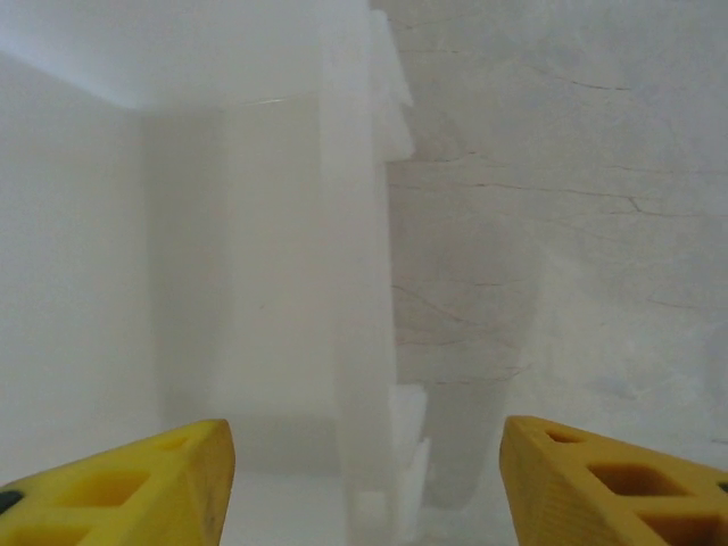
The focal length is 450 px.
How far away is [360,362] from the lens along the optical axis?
8.3 centimetres

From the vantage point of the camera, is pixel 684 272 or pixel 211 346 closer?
pixel 684 272

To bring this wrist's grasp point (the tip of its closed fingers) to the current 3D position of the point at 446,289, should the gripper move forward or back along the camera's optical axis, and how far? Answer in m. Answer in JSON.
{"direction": "forward", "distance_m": 0.066}

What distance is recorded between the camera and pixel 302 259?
170 millimetres

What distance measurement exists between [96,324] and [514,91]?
172mm

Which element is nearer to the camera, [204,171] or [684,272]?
[684,272]

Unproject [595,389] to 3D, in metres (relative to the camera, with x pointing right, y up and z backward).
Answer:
(0.079, -0.038, -0.148)

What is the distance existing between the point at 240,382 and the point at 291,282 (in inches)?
1.80

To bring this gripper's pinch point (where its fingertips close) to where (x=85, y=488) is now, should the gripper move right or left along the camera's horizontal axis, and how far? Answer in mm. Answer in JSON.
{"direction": "left", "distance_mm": 44}

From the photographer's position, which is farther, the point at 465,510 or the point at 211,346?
the point at 211,346

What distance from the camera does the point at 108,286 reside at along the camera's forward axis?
0.552 feet

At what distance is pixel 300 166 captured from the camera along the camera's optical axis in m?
0.171

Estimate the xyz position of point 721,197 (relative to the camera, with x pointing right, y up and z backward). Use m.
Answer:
(0.113, 0.024, -0.138)

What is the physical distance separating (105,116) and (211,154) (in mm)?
39

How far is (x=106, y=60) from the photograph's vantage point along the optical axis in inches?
5.67

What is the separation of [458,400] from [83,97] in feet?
0.557

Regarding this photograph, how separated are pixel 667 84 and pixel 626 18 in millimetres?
25

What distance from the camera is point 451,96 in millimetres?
157

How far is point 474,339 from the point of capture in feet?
0.515

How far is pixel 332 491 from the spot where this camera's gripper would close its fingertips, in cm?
9.0

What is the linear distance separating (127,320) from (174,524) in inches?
5.16

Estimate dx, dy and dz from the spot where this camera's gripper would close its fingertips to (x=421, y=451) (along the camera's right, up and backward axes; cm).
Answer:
(2.1, -2.9, -6.9)

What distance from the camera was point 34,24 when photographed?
121mm

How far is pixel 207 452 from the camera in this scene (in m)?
0.079

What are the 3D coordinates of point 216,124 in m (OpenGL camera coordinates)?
(-0.057, 0.060, -0.179)
